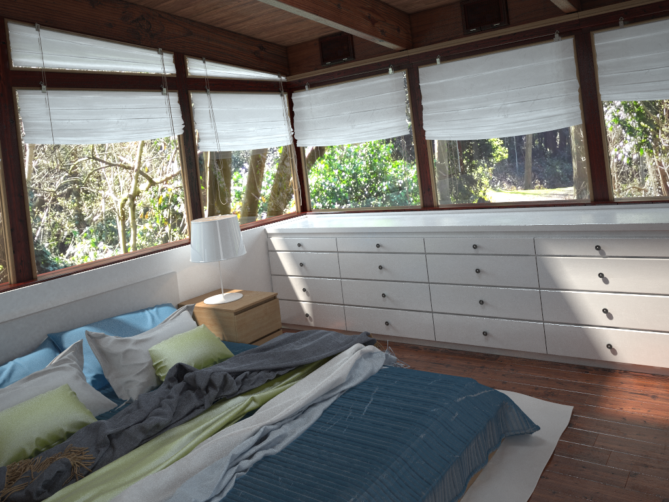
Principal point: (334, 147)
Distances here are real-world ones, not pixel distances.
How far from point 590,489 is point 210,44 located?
404 cm

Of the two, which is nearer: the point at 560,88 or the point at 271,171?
the point at 560,88

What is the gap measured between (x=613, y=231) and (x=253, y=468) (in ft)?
7.81

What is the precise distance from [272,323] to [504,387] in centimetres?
161

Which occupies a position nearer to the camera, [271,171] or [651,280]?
[651,280]

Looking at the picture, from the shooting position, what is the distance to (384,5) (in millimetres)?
4555

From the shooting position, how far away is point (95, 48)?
396cm

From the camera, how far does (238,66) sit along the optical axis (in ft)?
16.7

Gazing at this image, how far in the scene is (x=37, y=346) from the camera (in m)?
3.32

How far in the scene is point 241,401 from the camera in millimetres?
2698

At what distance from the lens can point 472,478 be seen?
2420mm

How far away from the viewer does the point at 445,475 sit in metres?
2.21

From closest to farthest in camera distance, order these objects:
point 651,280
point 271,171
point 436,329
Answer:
point 651,280, point 436,329, point 271,171

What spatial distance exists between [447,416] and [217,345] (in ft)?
4.84

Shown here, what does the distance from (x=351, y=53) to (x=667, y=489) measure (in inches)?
153

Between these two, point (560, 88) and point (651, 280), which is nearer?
point (651, 280)

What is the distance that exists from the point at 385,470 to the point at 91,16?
3.43 m

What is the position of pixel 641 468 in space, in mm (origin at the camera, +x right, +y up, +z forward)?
(1306, -1365, 2422)

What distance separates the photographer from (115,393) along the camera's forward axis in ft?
10.3

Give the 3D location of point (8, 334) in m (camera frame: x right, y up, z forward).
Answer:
(-1.83, -1.05, 3.20)

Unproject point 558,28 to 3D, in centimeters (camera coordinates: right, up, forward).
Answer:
(160, 85, 406)

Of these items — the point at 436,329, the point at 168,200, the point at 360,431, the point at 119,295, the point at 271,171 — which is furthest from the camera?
the point at 271,171

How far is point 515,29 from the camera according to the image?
4.23 metres
